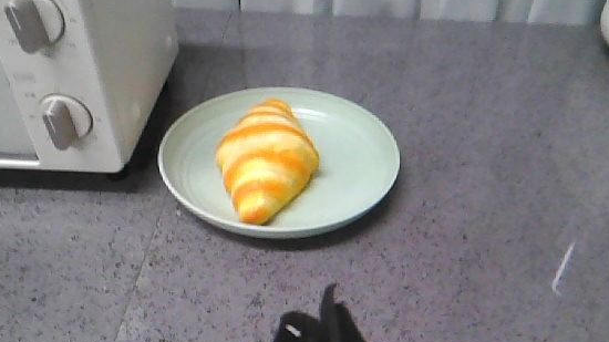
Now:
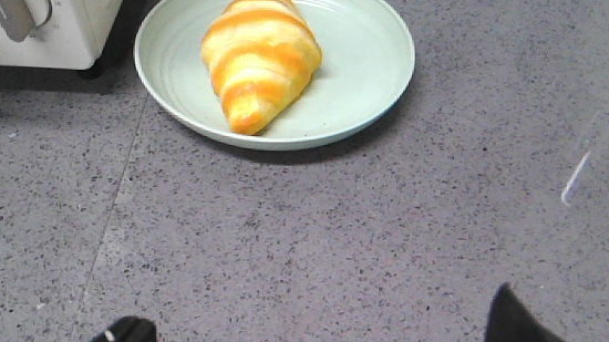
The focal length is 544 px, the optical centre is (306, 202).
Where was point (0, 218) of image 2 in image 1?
[33, 299]
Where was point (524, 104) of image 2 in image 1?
[498, 199]
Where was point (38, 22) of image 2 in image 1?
[80, 135]
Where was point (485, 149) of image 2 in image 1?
[465, 237]
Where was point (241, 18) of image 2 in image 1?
[251, 129]
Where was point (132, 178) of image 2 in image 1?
[151, 264]
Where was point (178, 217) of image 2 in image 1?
[192, 297]
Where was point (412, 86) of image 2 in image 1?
[398, 184]
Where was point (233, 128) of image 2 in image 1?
[242, 220]
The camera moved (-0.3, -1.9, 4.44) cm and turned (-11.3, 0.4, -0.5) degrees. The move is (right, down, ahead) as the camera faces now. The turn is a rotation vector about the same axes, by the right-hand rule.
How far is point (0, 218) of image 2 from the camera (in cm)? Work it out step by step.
Same point in image 1: (33, 299)
Lens distortion: small
Corrected for the turn = (33, 299) rotated by (11.3, -0.4, 0.5) degrees = (32, 188)
Disparity in x = 32 − 0 = 32 px
Pixels from centre = 32 − 306 = -274 px
Depth = (focal length × move right − pixels from centre × move ahead) ÷ disparity = (544 × (-0.3) − (-274) × 4.44) ÷ 32 = (-163.2 − (-1216.56)) ÷ 32 = 1053.36 ÷ 32 = 32.9 cm
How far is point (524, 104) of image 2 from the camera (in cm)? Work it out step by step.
Same point in image 1: (498, 199)
Lens distortion: small
Corrected for the turn = (498, 199) rotated by (11.3, -0.4, 0.5) degrees = (498, 92)
Disparity in x = 498 − 524 = -26 px
Pixels from centre = 498 − 306 = 192 px
Depth = (focal length × move right − pixels from centre × move ahead) ÷ disparity = (544 × (-0.3) − 192 × 4.44) ÷ (-26) = (-163.2 − 852.48) ÷ (-26) = -1015.68 ÷ (-26) = 39.1 cm
